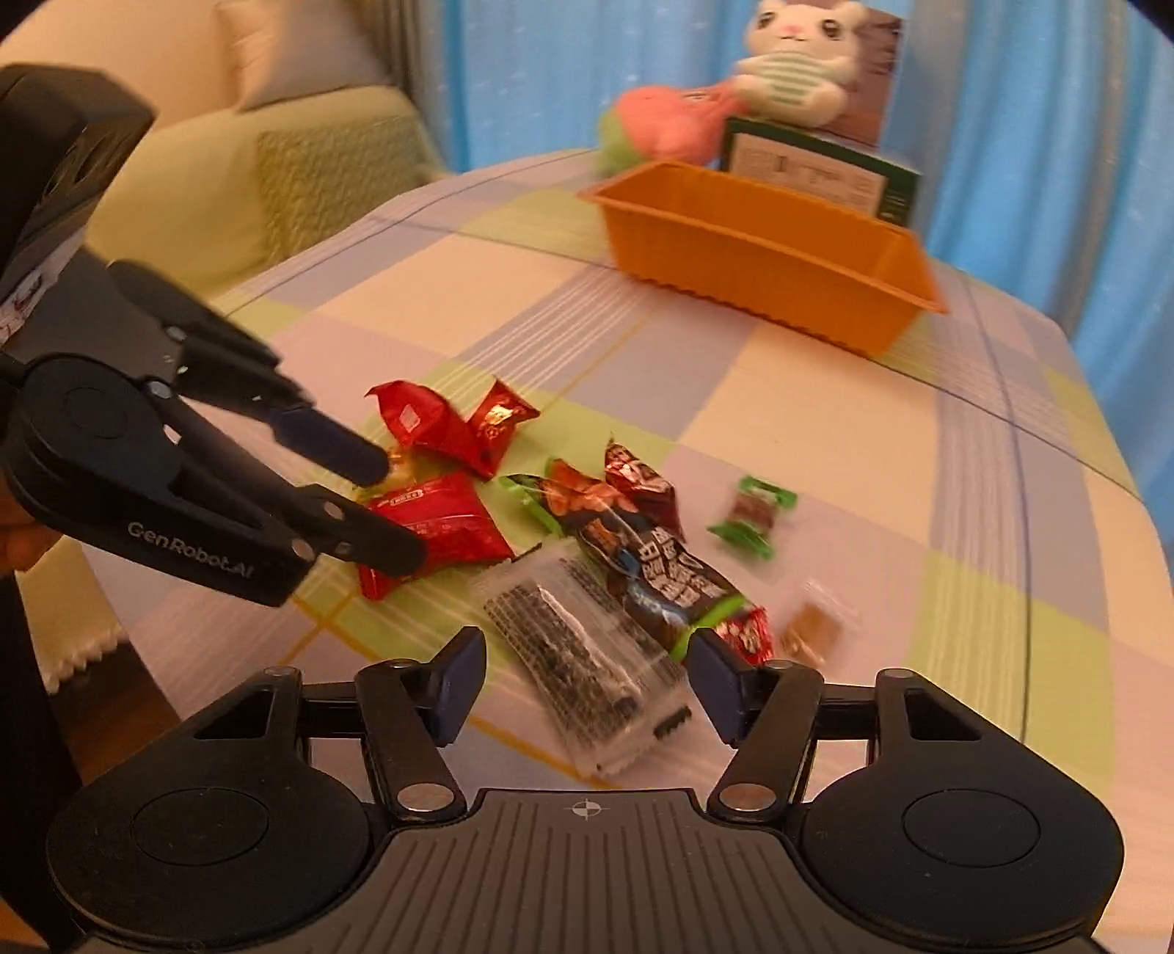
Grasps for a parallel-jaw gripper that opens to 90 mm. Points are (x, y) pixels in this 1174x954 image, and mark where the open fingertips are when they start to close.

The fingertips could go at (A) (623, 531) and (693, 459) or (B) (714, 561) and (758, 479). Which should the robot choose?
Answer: B

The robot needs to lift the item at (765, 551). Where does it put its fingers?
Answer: [[704, 500], [793, 544]]

